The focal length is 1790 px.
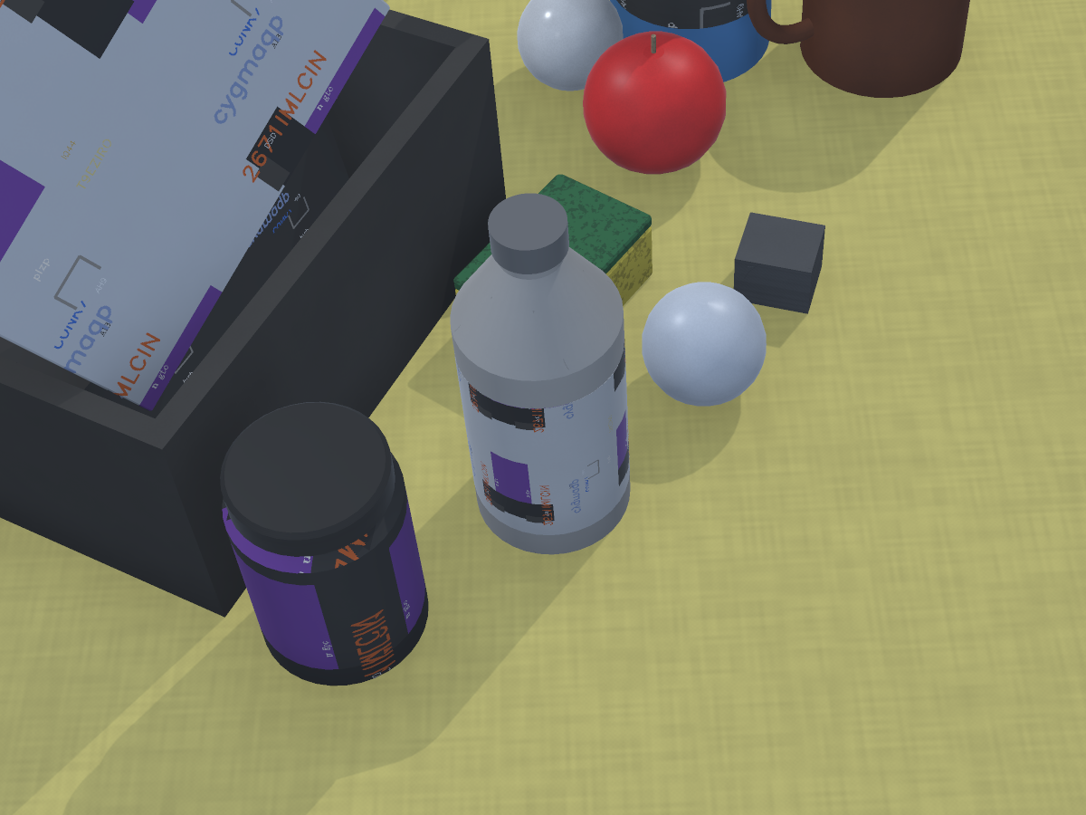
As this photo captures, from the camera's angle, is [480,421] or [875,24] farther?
[875,24]

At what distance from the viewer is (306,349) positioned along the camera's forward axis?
0.759m

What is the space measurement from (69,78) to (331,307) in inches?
6.41

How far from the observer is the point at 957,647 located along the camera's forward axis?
74.2 centimetres

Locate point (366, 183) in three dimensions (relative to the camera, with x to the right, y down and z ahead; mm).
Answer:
(-76, -96, 764)

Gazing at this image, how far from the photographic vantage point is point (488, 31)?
1007mm

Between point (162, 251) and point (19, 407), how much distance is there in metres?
0.087

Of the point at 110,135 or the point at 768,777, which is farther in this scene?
the point at 768,777

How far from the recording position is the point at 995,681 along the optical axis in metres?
0.732

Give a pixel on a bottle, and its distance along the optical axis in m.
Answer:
(543,383), 0.692 m

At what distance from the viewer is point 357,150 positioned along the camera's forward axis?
0.909m

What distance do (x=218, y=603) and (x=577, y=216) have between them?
9.86 inches

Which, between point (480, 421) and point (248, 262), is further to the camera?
point (248, 262)

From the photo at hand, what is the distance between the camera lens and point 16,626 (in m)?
0.777

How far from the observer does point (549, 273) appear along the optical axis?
678 mm

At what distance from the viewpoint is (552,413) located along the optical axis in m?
0.707

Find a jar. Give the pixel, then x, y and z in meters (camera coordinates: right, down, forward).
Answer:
(325, 542), at (-0.081, 0.051, 0.668)

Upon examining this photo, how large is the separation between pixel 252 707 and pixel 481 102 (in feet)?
0.971

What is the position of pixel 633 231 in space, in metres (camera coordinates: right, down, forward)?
(0.043, -0.083, 0.846)
